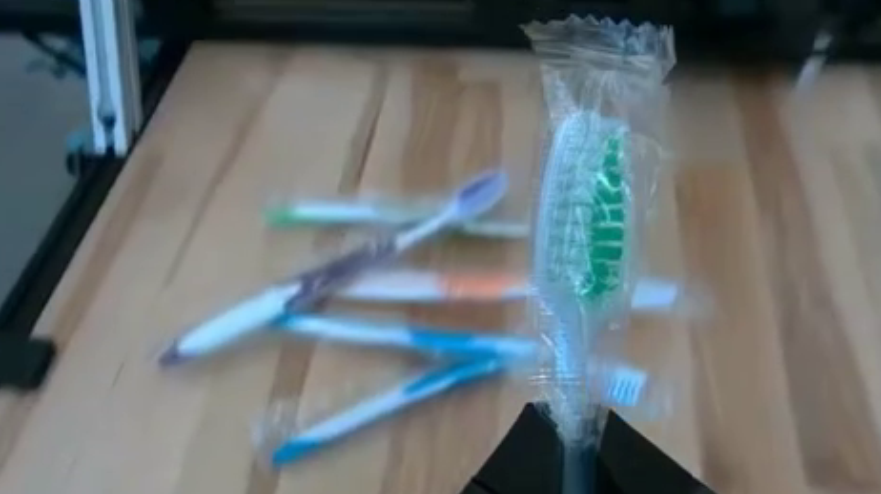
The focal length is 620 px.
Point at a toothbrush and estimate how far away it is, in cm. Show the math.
Location: (304, 290)
Edge pixels: (163, 363), (506, 181)
Size in the image = √((506 − 163)² + (363 − 181)²) = 388 px
True size ≈ 18.5 cm
Depth = focal length × true size ÷ size in the image = 620 × 18.5 ÷ 388 = 29.6 cm
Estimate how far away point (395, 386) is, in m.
0.274
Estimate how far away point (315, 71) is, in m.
0.404
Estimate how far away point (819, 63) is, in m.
0.394
